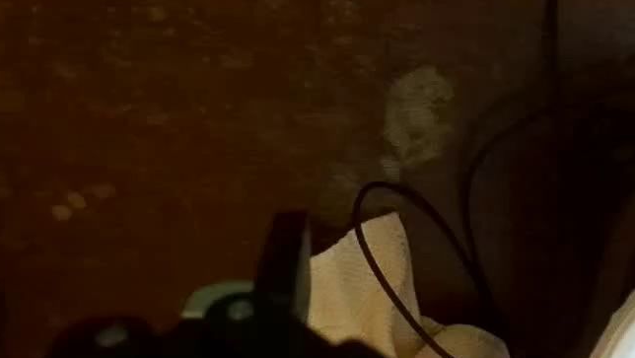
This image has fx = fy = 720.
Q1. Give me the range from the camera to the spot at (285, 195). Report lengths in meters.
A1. 0.562 meters

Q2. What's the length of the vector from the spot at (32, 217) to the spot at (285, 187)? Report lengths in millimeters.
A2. 203 millimeters

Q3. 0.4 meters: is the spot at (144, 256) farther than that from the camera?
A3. Yes

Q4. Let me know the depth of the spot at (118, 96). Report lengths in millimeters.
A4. 536 millimeters

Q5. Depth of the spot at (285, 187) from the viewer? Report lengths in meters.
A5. 0.560 meters

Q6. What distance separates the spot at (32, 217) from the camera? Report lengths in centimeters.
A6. 58.9 centimeters

